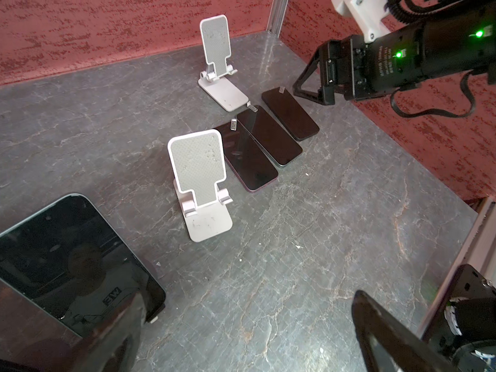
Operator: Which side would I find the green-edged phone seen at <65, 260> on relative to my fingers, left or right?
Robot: Left.
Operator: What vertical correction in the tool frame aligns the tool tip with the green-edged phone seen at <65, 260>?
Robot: Down: 4.2 centimetres.
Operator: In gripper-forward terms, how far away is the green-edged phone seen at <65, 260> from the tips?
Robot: Approximately 6.4 centimetres.
